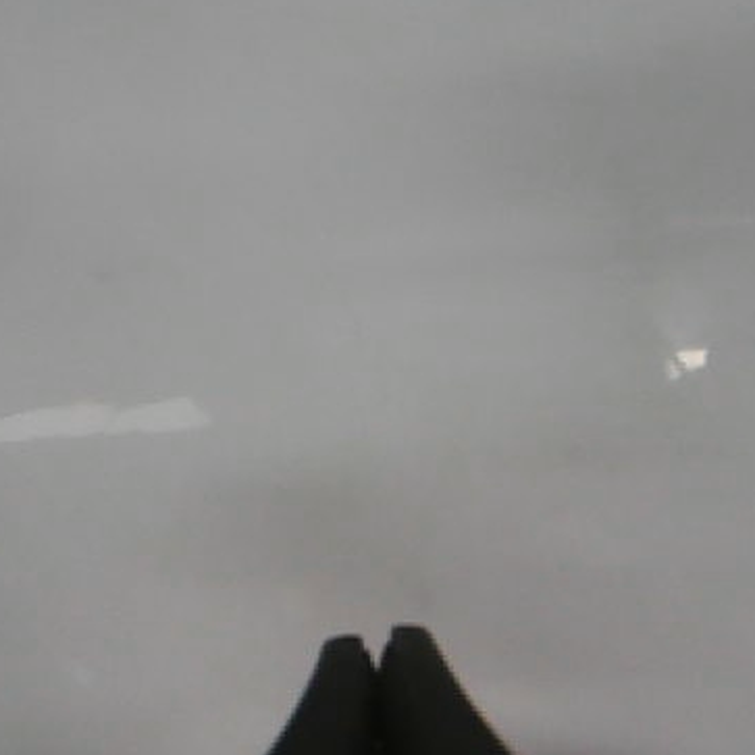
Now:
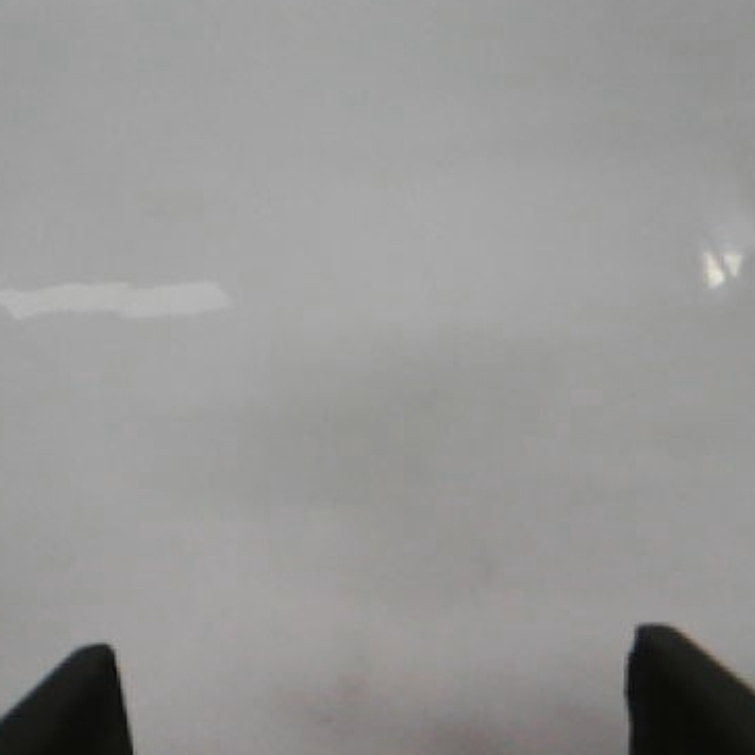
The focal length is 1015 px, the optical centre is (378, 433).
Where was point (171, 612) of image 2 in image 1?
[129, 667]
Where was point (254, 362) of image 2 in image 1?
[203, 412]
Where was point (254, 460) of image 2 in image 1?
[206, 508]
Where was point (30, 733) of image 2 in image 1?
on the gripper
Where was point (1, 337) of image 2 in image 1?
out of view
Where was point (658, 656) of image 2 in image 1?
on the gripper
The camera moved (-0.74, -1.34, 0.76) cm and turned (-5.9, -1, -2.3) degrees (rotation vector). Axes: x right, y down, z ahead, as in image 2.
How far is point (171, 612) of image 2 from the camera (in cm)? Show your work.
In image 1: (129, 667)
Lens distortion: small
Without the rotation = (129, 667) rotated by (5.9, 1, 2.3) degrees = (145, 549)
Parallax in y = 549 - 612 = -63 px
Pixels from centre = 549 - 433 = 116 px
Depth = (focal length * move down - pixels from centre * move ahead) / parallax = (1015 * (-1.34) - 116 * 0.76) / (-63) = (-1360.1 - 88.16) / (-63) = -1448.26 / (-63) = 23.0 cm
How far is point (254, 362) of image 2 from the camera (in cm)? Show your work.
In image 1: (203, 412)
Lens distortion: small
Without the rotation = (203, 412) rotated by (5.9, 1, 2.3) degrees = (223, 300)
Parallax in y = 300 - 362 = -62 px
Pixels from centre = 300 - 433 = -133 px
Depth = (focal length * move down - pixels from centre * move ahead) / parallax = (1015 * (-1.34) - (-133) * 0.76) / (-62) = (-1360.1 - (-101.08)) / (-62) = -1259.02 / (-62) = 20.3 cm
